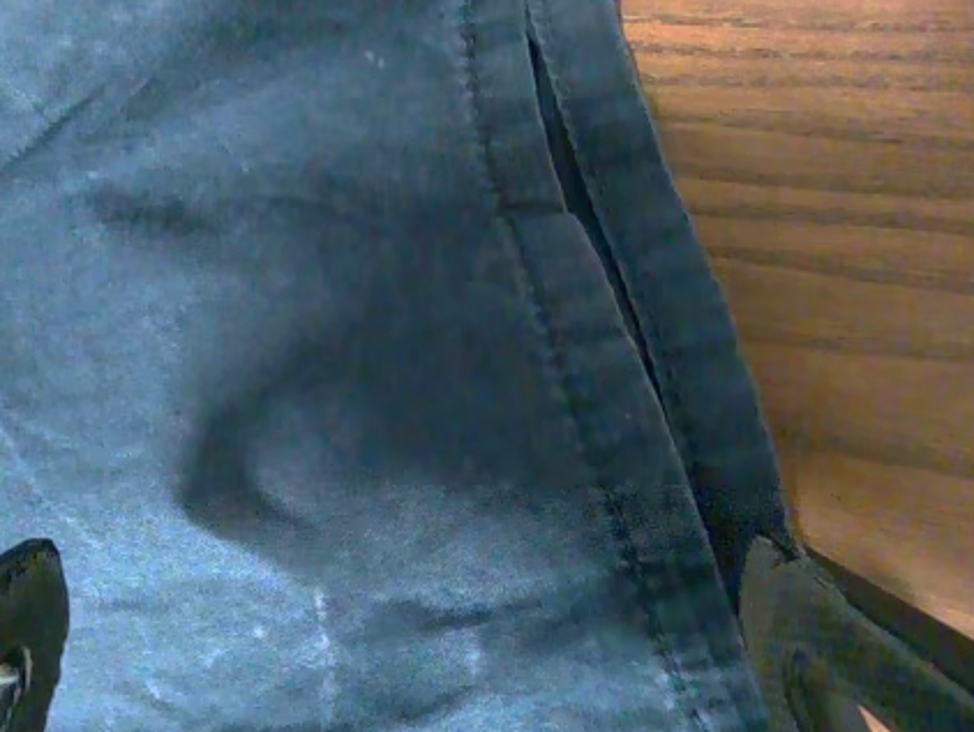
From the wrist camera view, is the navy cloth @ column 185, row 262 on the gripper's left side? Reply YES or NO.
YES.

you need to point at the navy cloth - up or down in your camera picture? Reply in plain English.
It's up.

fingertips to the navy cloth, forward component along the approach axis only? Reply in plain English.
It's 3 inches.

